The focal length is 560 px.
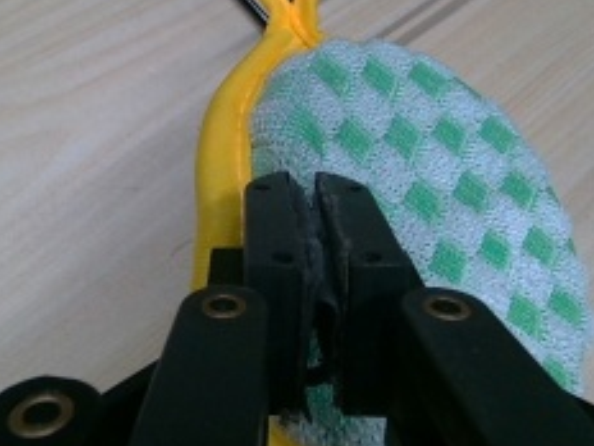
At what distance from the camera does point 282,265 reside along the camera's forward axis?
0.081 m

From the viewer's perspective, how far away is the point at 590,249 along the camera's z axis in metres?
0.219

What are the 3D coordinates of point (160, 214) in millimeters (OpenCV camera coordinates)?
(-48, -3, 190)

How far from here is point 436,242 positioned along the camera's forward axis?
0.146 m

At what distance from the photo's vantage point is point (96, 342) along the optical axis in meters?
0.174

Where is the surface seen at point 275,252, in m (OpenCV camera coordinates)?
(-0.003, 0.004, 0.084)

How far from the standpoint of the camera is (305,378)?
0.088 m

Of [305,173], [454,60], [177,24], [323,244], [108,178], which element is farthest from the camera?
[454,60]

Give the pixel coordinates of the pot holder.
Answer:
(431, 180)

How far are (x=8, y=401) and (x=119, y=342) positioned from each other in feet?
0.389

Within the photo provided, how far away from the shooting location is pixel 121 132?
197 mm

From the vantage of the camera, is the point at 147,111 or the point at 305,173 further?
the point at 147,111

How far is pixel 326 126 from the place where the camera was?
15.0 centimetres

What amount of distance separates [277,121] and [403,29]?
0.117 meters

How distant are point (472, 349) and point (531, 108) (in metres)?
0.195

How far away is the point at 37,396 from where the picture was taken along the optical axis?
61mm

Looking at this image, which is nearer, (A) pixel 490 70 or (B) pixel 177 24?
(B) pixel 177 24
